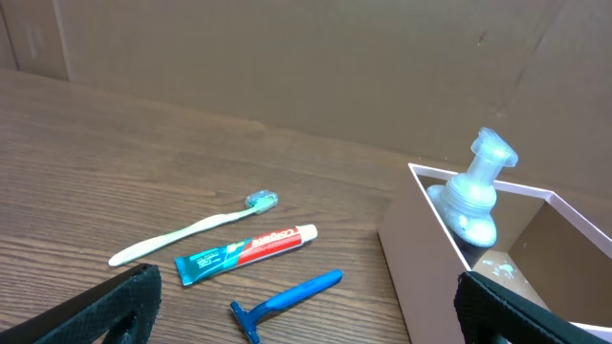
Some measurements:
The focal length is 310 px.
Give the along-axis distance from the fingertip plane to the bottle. 15.9 cm
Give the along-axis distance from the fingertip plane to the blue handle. 14.4 cm
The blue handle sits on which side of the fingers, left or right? Right
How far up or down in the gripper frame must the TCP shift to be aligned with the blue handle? Down by 15.0 cm
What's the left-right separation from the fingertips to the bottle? Right by 13.6 cm
